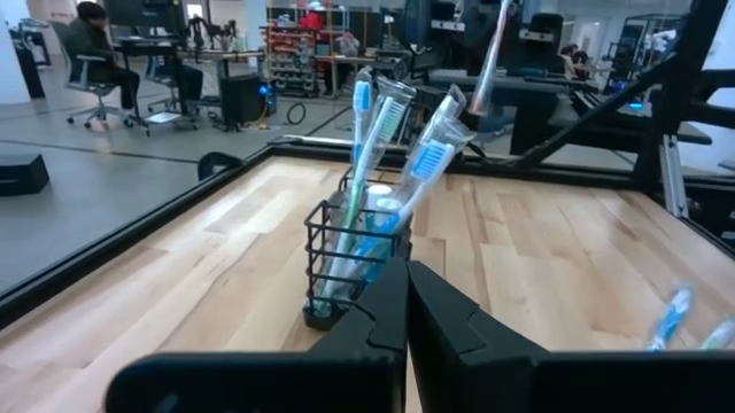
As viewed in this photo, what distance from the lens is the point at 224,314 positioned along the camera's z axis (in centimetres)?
36.1

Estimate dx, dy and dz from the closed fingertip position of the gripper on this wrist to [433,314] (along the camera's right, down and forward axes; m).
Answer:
(0.002, 0.002, -0.037)

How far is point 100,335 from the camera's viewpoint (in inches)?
13.04

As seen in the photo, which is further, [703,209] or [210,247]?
[703,209]

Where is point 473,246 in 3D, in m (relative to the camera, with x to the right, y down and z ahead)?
(0.138, 0.048, 0.499)

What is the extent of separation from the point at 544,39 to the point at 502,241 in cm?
29.4

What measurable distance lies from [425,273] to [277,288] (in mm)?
332

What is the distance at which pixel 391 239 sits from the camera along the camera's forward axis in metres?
0.31

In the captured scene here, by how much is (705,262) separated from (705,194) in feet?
0.95

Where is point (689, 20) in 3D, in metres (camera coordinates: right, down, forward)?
(0.505, -0.302, 0.583)

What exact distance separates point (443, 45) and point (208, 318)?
48.1 cm

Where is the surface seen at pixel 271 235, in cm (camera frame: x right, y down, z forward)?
(-13.2, 3.4, 49.5)

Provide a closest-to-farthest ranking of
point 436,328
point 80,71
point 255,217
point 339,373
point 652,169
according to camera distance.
point 339,373 < point 436,328 < point 255,217 < point 652,169 < point 80,71

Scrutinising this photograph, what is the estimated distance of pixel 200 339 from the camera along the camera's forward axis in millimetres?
332

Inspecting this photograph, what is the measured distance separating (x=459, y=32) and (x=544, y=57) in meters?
0.13

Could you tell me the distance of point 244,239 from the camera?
485mm

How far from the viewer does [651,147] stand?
66.9 centimetres

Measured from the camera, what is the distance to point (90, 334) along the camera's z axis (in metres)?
0.33

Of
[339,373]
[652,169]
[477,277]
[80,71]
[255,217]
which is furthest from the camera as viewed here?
[80,71]

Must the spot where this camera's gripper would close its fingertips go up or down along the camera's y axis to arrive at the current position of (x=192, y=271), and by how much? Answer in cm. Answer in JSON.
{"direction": "down", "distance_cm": 5.0}

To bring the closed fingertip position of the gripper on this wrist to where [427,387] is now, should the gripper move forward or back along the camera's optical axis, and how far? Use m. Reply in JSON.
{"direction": "back", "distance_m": 0.030}

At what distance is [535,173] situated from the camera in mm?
729

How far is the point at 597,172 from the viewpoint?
72.8cm

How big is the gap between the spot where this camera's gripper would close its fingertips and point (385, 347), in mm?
51

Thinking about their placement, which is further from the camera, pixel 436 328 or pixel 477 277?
pixel 477 277

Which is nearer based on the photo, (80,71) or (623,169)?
(623,169)

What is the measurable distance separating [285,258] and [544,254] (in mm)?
335
